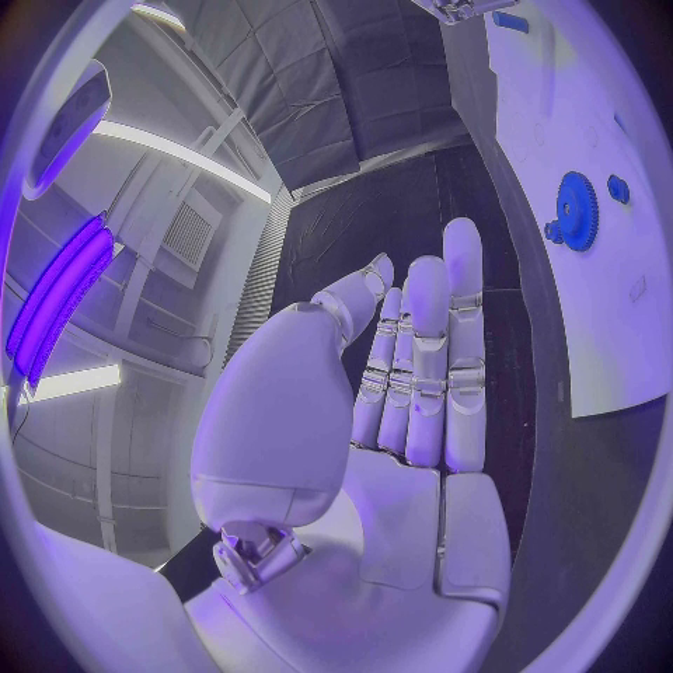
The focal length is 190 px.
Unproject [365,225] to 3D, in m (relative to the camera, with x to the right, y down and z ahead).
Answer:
(0.140, -0.499, 0.975)

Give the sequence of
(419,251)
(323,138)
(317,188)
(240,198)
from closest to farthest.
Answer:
(419,251) < (323,138) < (317,188) < (240,198)

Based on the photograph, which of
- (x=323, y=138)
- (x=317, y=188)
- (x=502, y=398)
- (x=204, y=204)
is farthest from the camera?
(x=204, y=204)

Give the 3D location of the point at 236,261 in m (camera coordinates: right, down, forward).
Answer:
(-1.026, -0.605, 1.662)

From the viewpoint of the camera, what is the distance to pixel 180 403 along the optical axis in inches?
53.27

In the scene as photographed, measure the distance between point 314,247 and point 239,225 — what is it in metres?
1.390

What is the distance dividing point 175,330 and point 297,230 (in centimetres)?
150.2

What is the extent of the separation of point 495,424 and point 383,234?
0.835 m

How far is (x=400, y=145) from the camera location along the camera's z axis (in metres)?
0.937

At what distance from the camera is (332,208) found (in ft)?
3.741

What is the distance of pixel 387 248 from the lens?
86.4cm

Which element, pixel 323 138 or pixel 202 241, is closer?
pixel 323 138

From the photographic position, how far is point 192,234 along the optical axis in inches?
59.53

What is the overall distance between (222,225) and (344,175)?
1.564 m

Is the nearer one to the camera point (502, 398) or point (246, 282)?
point (502, 398)

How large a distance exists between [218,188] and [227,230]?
1.569ft

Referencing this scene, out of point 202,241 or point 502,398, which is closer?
point 502,398

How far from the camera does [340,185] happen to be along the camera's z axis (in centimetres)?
117.4

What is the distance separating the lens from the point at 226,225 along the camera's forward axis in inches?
73.68

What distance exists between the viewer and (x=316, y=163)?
3.629 feet

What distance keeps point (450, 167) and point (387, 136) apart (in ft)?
1.375

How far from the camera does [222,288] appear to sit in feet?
5.328

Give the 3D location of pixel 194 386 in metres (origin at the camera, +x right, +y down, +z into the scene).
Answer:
(-1.303, 0.348, 1.386)
